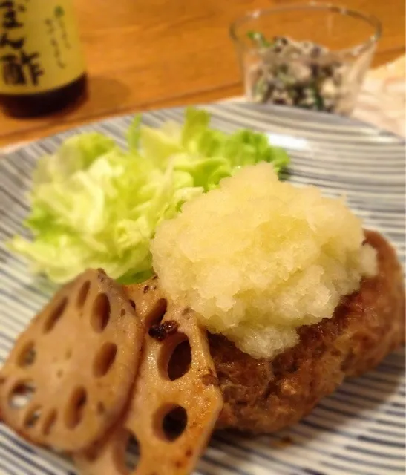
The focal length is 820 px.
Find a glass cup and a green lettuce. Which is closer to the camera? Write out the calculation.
Glass cup: pixel (306, 55), depth ≈ 45.7 cm
Green lettuce: pixel (127, 192), depth ≈ 38.1 cm
Depths: 38.1 < 45.7
Closer to the camera: green lettuce
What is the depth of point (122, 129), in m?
0.43
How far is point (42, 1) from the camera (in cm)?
43.1
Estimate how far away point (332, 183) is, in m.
0.40
